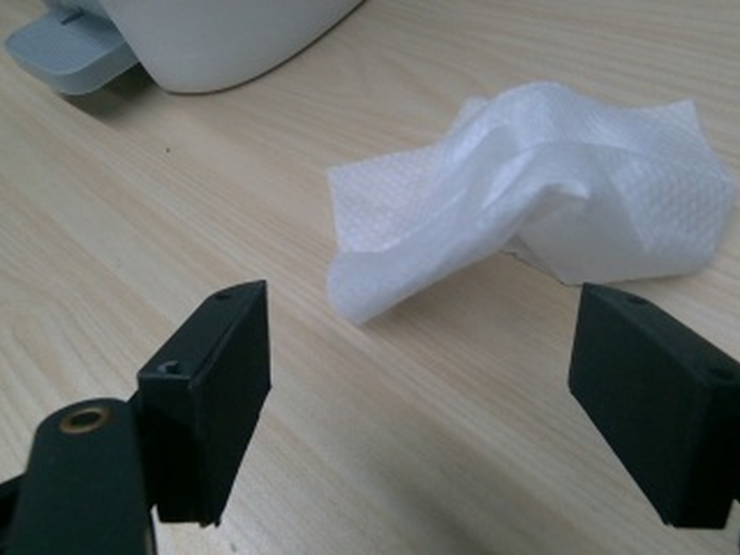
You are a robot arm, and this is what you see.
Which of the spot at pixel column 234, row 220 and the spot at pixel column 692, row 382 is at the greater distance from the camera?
spot at pixel column 234, row 220
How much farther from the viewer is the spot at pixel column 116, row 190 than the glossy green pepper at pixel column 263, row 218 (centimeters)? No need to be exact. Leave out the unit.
No glossy green pepper in this image
